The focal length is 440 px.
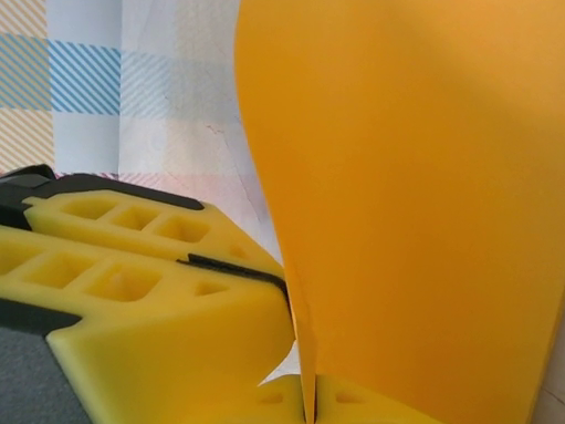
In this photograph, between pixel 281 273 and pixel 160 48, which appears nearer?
pixel 281 273

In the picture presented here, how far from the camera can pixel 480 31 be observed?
8.5 centimetres

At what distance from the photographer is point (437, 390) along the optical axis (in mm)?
95

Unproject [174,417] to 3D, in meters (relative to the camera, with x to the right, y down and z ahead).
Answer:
(-0.019, 0.035, 0.073)

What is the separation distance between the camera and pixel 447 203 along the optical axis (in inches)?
3.63

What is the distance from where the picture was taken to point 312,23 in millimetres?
133

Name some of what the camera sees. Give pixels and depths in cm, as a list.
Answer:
- paper plane (442, 189): 9.3 cm

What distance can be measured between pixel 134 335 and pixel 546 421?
0.244ft

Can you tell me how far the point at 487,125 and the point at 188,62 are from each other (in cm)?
22.5

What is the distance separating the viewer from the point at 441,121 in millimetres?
93

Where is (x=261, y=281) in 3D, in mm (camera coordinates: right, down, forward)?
(-4, 14, 84)

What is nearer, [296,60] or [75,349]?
[75,349]

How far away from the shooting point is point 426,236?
0.10m

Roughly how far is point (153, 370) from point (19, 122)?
23.73 inches

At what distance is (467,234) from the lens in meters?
0.09

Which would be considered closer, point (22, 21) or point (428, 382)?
point (428, 382)

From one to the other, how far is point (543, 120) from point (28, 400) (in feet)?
0.32

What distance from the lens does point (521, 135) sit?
0.08 m
